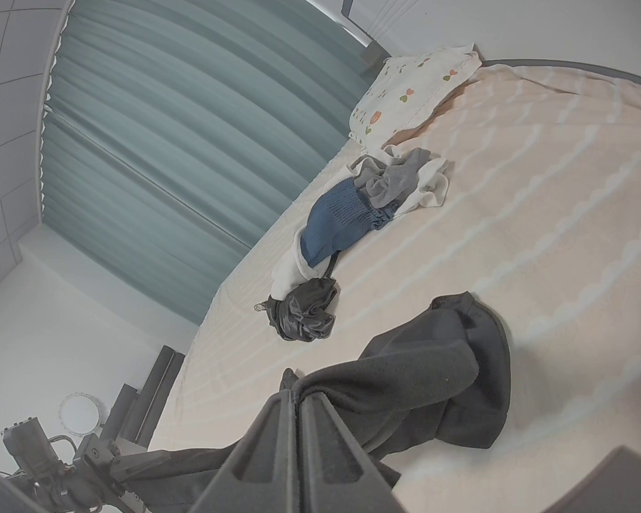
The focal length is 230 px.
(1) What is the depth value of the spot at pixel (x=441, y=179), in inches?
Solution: Close to 14.7 inches.
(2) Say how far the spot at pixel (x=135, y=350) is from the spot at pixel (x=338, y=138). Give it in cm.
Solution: Roughly 323.6 centimetres.
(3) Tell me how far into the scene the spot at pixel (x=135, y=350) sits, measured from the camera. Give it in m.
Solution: I'd estimate 2.260 metres.
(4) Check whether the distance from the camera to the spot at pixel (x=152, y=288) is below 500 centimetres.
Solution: Yes.
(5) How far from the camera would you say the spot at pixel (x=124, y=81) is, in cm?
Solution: That's 111.6 centimetres.
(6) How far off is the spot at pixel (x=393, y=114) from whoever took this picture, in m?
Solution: Roughly 0.581 metres.
